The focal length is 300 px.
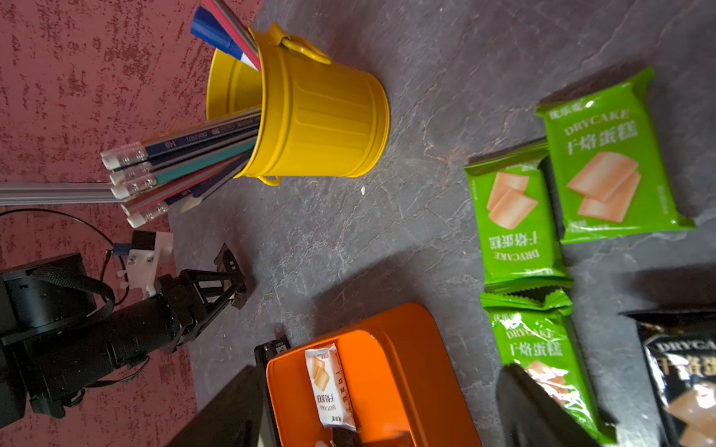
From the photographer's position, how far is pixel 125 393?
0.700m

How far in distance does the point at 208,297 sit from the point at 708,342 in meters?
0.490

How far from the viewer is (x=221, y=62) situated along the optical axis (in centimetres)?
23.1

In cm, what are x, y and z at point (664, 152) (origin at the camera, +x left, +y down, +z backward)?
(-15.0, -3.3, -13.8)

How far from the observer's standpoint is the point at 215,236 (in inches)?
22.37

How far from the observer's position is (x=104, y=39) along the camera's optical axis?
1.373 ft

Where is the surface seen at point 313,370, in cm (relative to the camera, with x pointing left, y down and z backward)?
(4.7, 14.7, -33.8)

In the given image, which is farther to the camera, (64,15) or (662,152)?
(64,15)

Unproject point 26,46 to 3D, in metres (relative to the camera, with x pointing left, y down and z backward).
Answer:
(0.416, -0.209, -0.401)

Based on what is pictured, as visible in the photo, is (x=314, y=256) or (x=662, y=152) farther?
(x=314, y=256)

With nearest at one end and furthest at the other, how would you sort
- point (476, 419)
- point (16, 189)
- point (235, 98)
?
point (476, 419) < point (235, 98) < point (16, 189)

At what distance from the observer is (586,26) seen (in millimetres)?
156

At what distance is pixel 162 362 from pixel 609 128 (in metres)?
0.908

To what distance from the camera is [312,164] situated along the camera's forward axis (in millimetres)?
234

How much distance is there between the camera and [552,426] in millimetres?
67

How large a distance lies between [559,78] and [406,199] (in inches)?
5.10

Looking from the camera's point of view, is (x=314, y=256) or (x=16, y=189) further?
(x=16, y=189)

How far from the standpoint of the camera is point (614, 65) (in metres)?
0.149

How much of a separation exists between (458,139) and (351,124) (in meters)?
0.081

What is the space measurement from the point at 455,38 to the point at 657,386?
22.0 centimetres

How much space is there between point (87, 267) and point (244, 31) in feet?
2.564

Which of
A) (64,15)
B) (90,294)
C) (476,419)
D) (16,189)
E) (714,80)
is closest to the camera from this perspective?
(714,80)

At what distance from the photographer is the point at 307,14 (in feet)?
1.084
